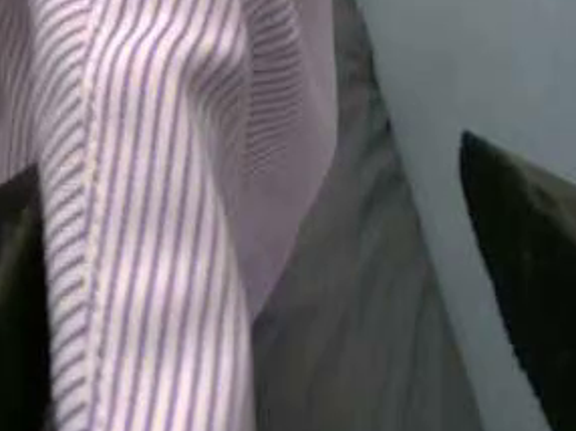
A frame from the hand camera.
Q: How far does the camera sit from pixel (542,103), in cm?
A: I'd estimate 59.8 centimeters.
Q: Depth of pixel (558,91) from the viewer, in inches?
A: The depth is 22.8 inches.
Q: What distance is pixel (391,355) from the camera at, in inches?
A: That's 26.2 inches.
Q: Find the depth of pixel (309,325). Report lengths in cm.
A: Looks like 64.9 centimeters.
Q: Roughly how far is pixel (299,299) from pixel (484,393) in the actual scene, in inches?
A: Around 7.6 inches, point to point.
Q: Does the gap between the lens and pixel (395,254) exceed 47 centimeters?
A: Yes
